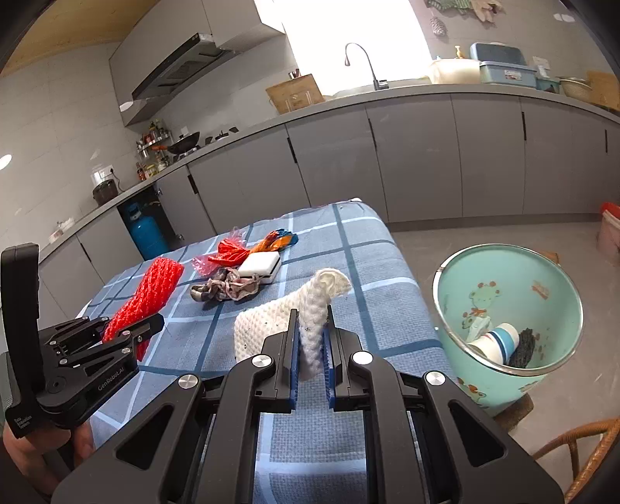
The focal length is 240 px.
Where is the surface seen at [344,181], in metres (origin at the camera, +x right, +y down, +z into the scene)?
(0.199, -0.384, 1.217)

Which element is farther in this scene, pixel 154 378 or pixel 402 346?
pixel 154 378

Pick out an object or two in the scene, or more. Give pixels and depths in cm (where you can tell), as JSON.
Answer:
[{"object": "white foam net sleeve", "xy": [318, 302]}, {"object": "wicker chair", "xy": [574, 450]}, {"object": "mint green trash bin", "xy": [508, 310], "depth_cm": 29.3}, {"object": "white box", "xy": [260, 266], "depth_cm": 36.6}, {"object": "red foam net", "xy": [155, 287]}, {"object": "crumpled brown wad", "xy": [229, 289], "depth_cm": 34.8}]

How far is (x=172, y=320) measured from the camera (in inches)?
13.81

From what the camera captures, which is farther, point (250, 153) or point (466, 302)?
point (250, 153)

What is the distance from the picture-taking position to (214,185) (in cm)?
150.0

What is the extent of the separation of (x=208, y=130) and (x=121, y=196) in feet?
3.25

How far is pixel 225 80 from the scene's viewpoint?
1541 mm

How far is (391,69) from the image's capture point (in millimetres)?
1179

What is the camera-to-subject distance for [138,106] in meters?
1.51

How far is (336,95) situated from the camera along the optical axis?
141.2 cm

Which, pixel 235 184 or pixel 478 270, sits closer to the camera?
pixel 478 270

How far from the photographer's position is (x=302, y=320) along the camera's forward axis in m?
0.12

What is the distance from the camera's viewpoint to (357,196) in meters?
1.25

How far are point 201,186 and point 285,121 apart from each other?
792mm

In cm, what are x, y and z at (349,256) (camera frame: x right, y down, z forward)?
(6.6, 0.2, 36.9)

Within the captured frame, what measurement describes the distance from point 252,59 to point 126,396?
2.09 meters

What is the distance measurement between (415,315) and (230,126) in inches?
82.04
